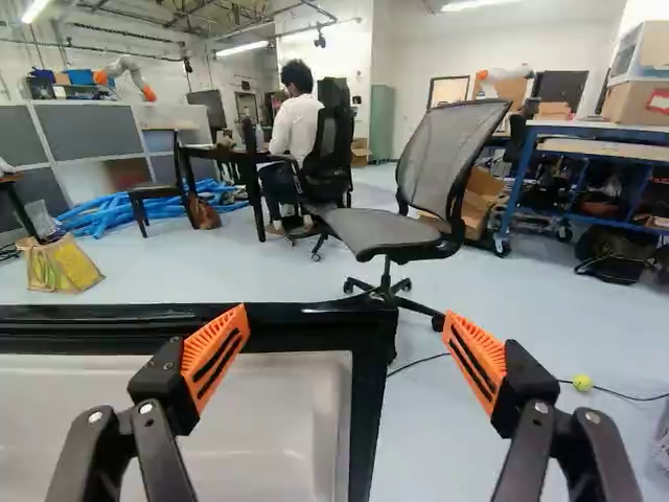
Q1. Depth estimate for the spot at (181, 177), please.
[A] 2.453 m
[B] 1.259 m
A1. A

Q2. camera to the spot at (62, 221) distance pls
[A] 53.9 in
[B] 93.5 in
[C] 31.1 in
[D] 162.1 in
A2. B

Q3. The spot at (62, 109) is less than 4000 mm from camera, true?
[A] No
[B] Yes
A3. B

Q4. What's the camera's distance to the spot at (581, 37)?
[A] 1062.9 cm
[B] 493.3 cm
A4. B

